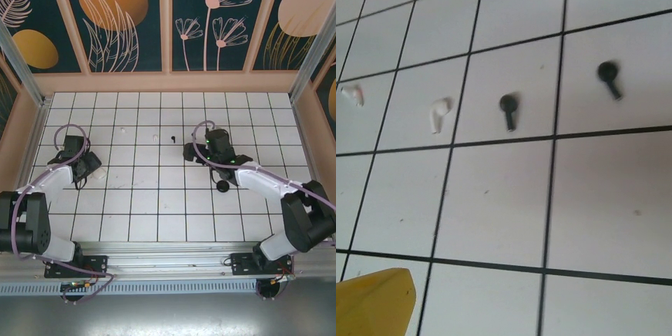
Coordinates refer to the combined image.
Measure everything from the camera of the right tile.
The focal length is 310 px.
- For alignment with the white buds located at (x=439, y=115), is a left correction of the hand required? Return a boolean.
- True
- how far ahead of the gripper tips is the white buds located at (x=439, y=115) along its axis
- Around 21.8 centimetres
